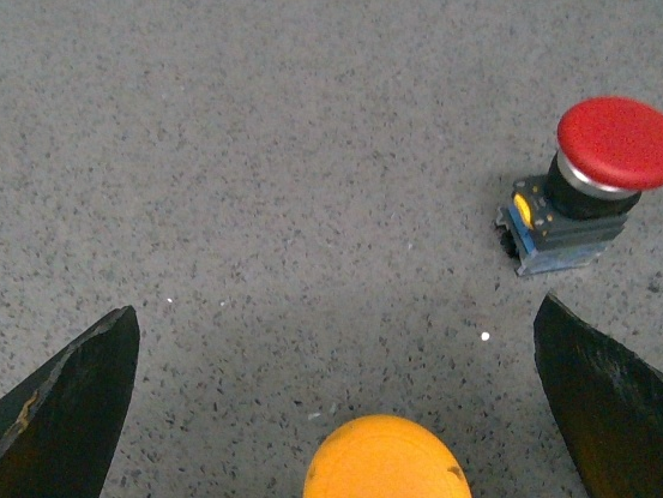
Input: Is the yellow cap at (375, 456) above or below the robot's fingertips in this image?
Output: below
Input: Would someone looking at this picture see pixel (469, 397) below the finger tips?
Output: yes
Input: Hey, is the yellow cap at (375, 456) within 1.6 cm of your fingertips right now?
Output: no
